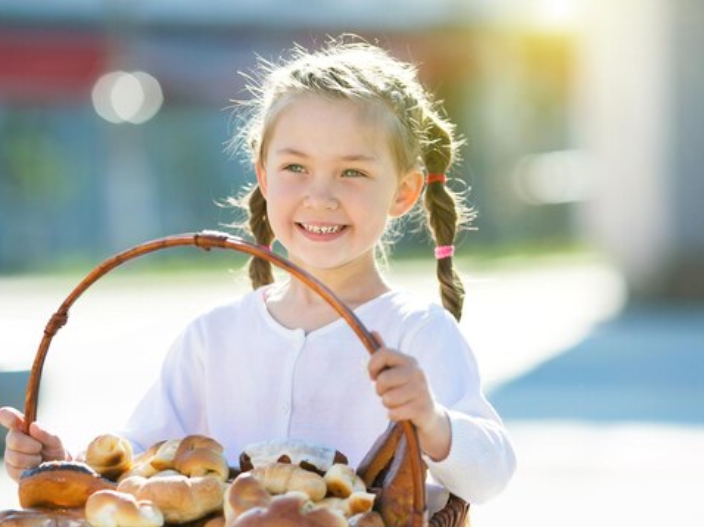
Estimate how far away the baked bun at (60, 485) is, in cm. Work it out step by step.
Opposite edges: (18, 485), (115, 485)
True size ≈ 14.5 cm
Size in pixels = 115 − 18 = 97 px
Focal length ≈ 1540 px
Distance from the camera = focal length × true size ÷ size in pixels = 1540 × 14.5 ÷ 97 = 230.2 cm
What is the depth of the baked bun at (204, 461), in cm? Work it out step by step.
Opposite edges: (172, 464), (227, 464)
True size ≈ 8.6 cm
Size in pixels = 227 − 172 = 55 px
Distance from the camera = focal length × true size ÷ size in pixels = 1540 × 8.6 ÷ 55 = 240.8 cm
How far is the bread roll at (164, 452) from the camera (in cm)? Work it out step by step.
Opposite edges: (170, 439), (159, 471)
True size ≈ 5.2 cm
Size in pixels = √((170 − 159)² + (471 − 439)²) = 34 px
Distance from the camera = focal length × true size ÷ size in pixels = 1540 × 5.2 ÷ 34 = 235.5 cm
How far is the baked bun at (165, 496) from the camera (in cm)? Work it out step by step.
Opposite edges: (116, 489), (225, 489)
True size ≈ 15.8 cm
Size in pixels = 225 − 116 = 109 px
Distance from the camera = focal length × true size ÷ size in pixels = 1540 × 15.8 ÷ 109 = 223.2 cm
